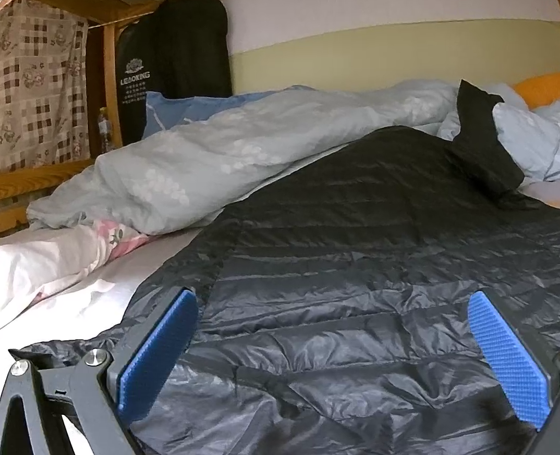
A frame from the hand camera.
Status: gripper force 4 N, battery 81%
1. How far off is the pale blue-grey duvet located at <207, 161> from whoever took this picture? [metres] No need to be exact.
about 0.70 m
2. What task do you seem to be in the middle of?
Tidying or making a bed
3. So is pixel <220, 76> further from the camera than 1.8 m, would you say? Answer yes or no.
no
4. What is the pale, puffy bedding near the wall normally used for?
Keeping warm in bed
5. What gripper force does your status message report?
4 N
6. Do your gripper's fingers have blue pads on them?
Yes, both do
